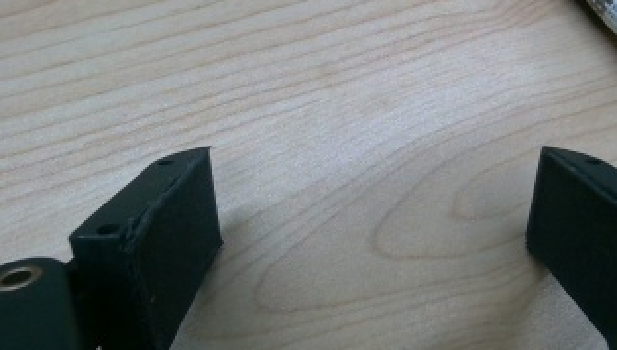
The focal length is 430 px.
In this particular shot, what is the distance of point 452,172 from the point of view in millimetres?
108

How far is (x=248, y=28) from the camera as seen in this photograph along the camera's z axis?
0.134 m

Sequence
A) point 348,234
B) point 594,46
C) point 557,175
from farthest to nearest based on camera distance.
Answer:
point 594,46 → point 348,234 → point 557,175

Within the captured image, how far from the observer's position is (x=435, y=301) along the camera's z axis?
94 mm

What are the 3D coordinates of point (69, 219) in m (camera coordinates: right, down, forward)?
(-0.058, 0.011, 0.110)

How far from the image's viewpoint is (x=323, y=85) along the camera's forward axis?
0.403 feet

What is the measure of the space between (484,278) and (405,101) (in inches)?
2.06

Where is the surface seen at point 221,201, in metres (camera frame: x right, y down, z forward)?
(-0.021, 0.007, 0.109)

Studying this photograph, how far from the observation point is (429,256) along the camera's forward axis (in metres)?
0.099

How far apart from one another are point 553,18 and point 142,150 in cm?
12.9

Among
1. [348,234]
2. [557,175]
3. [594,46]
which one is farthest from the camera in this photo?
[594,46]

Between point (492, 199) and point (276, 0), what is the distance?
0.296ft

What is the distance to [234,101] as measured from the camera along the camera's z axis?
0.402ft

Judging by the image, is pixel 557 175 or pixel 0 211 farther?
pixel 0 211

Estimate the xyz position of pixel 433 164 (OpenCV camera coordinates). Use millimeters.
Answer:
(33, -3, 109)

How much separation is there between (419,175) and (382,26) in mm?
52

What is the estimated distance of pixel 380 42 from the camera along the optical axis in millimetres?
129

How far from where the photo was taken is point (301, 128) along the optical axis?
117 millimetres

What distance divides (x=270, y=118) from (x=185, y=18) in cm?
4.7

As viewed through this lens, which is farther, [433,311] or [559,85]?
[559,85]

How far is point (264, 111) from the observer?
12.0 cm

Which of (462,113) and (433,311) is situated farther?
(462,113)
